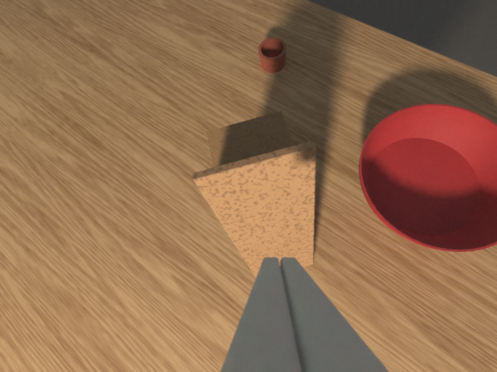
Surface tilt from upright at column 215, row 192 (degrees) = 16
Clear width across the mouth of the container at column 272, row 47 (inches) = 1.1
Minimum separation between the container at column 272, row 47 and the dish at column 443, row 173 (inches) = 6.0
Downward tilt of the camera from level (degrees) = 71
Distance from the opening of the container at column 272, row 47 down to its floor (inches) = 0.7
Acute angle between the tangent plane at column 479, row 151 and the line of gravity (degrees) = 29
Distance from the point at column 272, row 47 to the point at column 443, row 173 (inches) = 10.2
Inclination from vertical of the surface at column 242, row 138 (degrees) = 90
